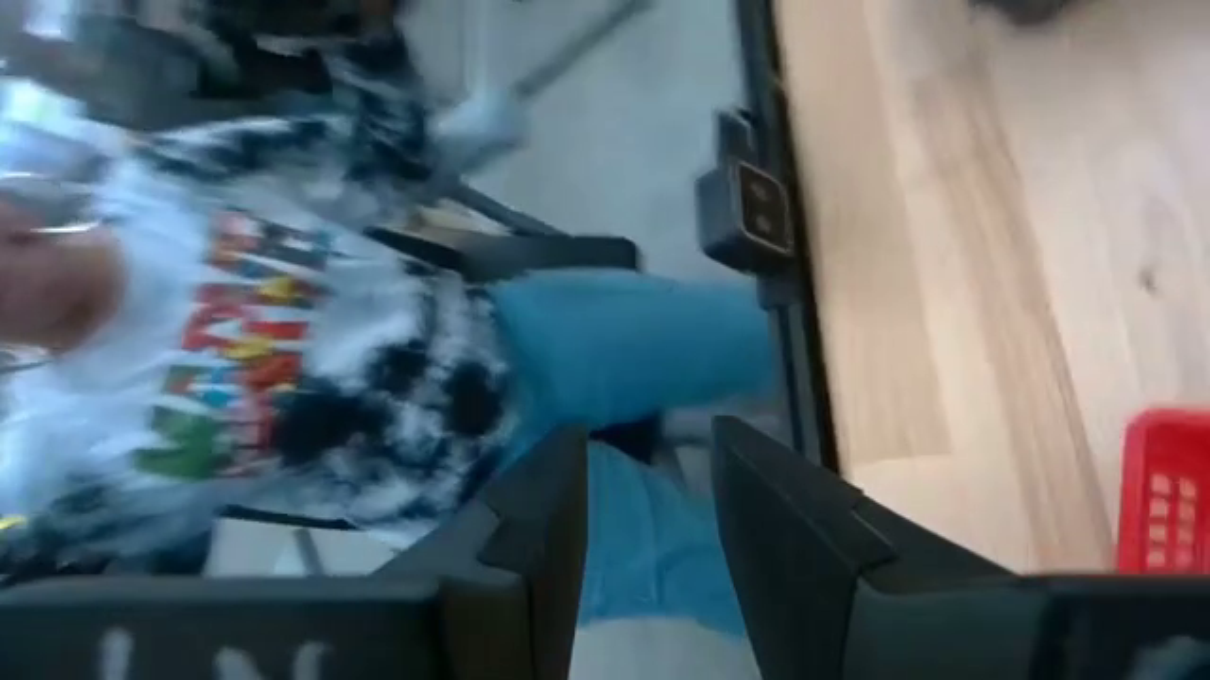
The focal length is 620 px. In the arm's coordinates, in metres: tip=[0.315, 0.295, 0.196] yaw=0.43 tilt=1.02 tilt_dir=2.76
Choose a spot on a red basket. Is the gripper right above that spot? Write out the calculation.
Red basket: pixel (1171, 510)
Spot straight below the gripper: (1022, 494)
Gap right in the picture ≈ 0.047 m
Gap up in the picture ≈ -0.008 m
Picture right, in the arm's axes = (cos(yaw), sin(yaw)) = (cos(0.43), sin(0.43)) = (0.909, 0.417)
Picture up, in the arm's axes = (-sin(yaw), cos(yaw)) = (-0.417, 0.909)
Move = gap right * picture right + gap up * picture up = 0.047 * (0.909, 0.417) + (-0.008) * (-0.417, 0.909) = (0.046, 0.012) m
Target = tip + move = (0.315, 0.295) + (0.046, 0.012) = (0.361, 0.307) m
Distance to move = sqrt(0.046^2 + 0.012^2) = 0.048 m
Lined up (within 0.02 m)? 0.048 >= 0.02, so no
